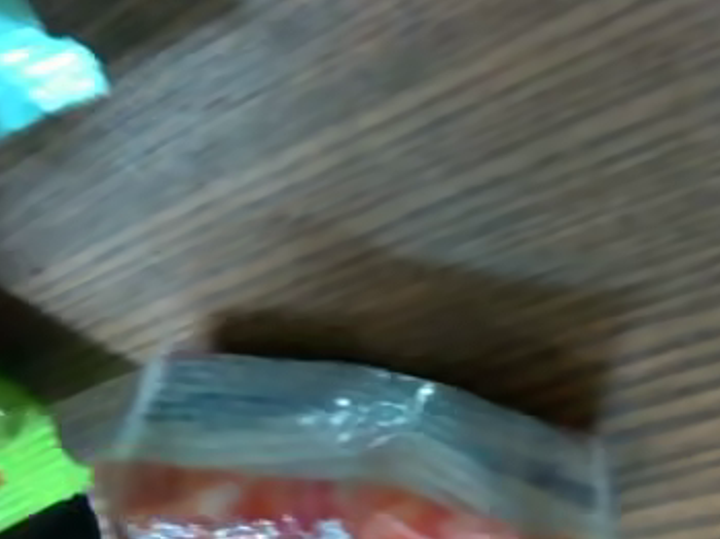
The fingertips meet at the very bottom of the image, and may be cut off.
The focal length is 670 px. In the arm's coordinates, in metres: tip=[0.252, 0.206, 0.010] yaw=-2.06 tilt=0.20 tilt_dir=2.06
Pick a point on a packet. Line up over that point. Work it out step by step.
Packet: pixel (363, 519)
Going straight down, the gripper lands at: (416, 534)
Gap right in the image ≈ -0.007 m
Gap up in the image ≈ 0.007 m
Image right, in the arm's axes = (cos(yaw), sin(yaw)) = (cos(-2.06), sin(-2.06)) = (-0.470, -0.883)
Image up, in the arm's axes = (-sin(yaw), cos(yaw)) = (0.883, -0.470)
Move = gap right × image right + gap up × image up = -0.007 × (-0.470, -0.883) + 0.007 × (0.883, -0.470) = (0.009, 0.003) m
New position = tip + move = (0.252, 0.206) + (0.009, 0.003) = (0.261, 0.209) m
Length of the move = √(0.009² + 0.003²) = 0.009 m
Lined up to begin with (within 0.02 m)? 0.009 < 0.02, so yes
